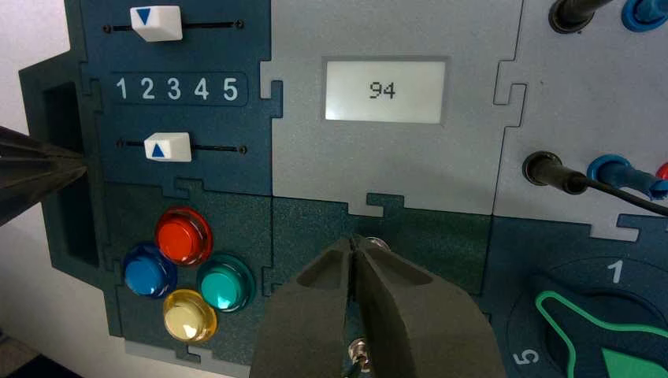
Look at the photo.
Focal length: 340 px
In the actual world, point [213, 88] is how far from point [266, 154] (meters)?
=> 0.038 m
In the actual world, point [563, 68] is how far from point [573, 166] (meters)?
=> 0.036 m
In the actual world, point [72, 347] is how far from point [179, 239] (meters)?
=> 0.285 m
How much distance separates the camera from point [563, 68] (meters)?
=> 0.119 m
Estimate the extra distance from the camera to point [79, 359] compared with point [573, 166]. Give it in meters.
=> 0.208 m
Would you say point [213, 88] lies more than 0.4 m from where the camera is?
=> Nope
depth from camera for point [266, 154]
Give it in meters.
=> 0.152 m
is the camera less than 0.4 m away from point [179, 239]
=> Yep
